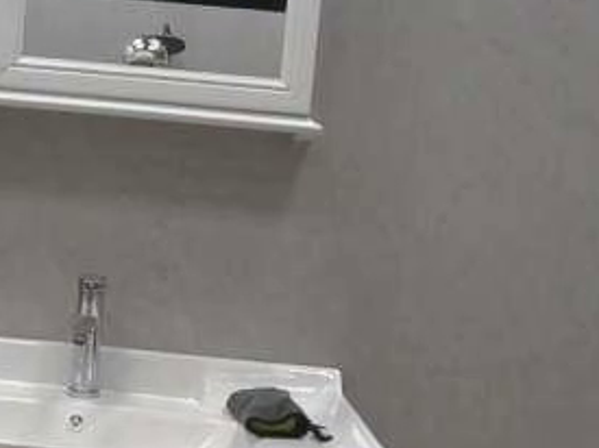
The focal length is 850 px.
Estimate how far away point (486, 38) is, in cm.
127.2
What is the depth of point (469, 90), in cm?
127.9
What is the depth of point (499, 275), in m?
1.301
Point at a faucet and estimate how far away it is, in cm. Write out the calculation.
Pixel: (83, 386)
Opposite edges: (83, 397), (90, 278)
Apparent size = √((90 − 83)² + (397 − 278)²) = 119 px
Actual size ≈ 18.0 cm
Depth = focal length × actual size / apparent size = 850 × 18.0 / 119 = 128.6 cm
